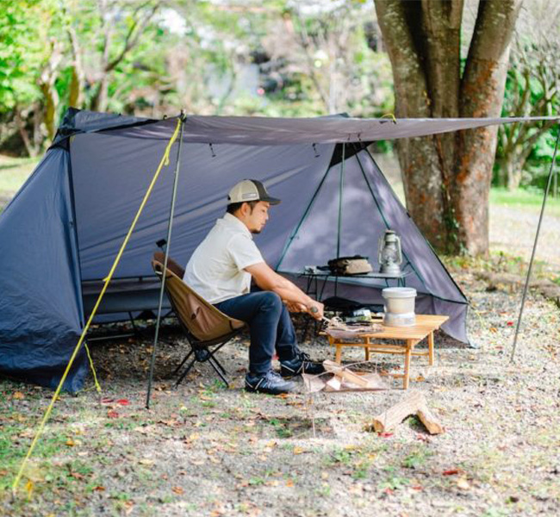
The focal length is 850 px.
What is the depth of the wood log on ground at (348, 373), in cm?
428.5
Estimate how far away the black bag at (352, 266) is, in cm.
591.4
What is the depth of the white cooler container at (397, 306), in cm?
496.9
